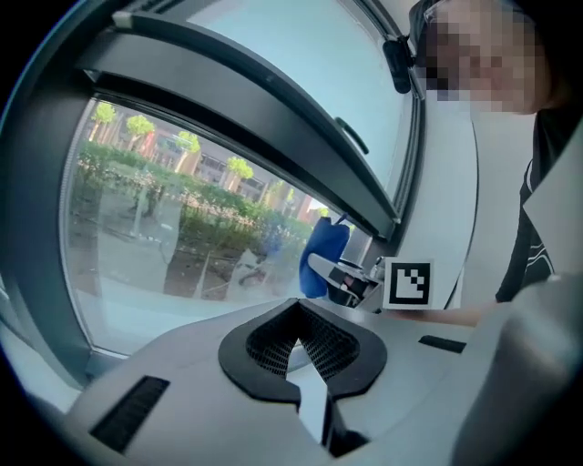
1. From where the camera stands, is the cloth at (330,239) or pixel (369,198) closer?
cloth at (330,239)
